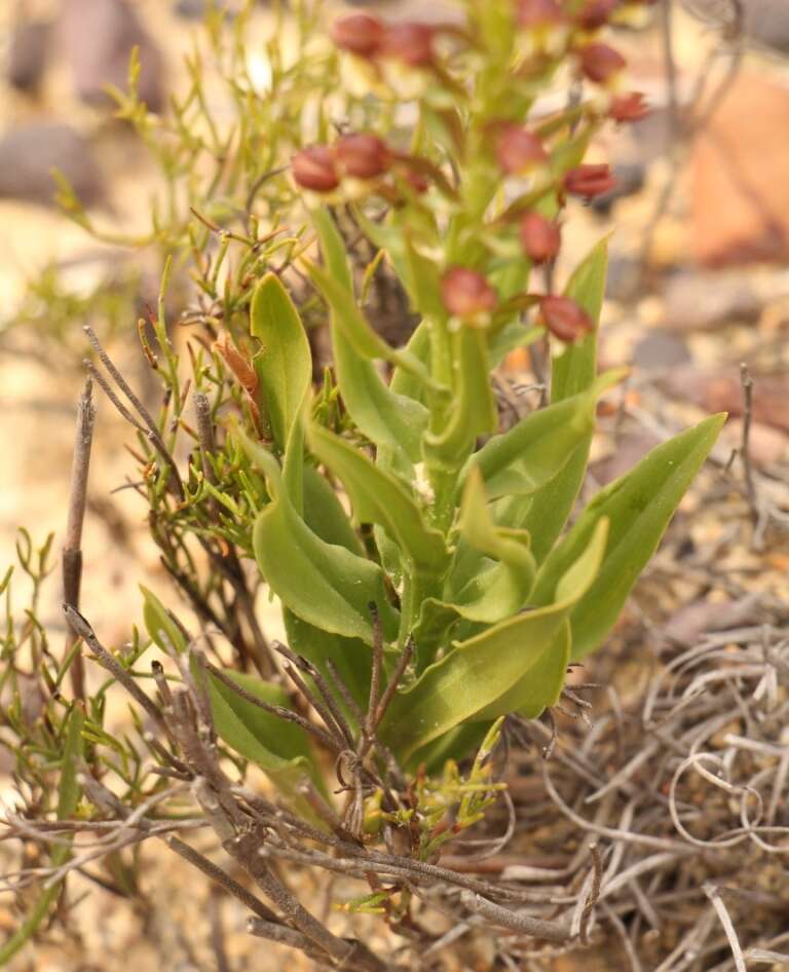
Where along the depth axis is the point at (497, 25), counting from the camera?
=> I'd estimate 357 millimetres.
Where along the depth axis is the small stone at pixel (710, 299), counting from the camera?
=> I'd estimate 683 millimetres.
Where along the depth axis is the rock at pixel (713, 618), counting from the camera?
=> I'd estimate 542 millimetres.
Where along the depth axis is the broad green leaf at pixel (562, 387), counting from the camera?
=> I'd estimate 426 millimetres.
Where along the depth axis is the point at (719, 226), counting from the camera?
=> I'd estimate 703 millimetres.
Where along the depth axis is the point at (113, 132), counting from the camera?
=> I'd estimate 764 millimetres.
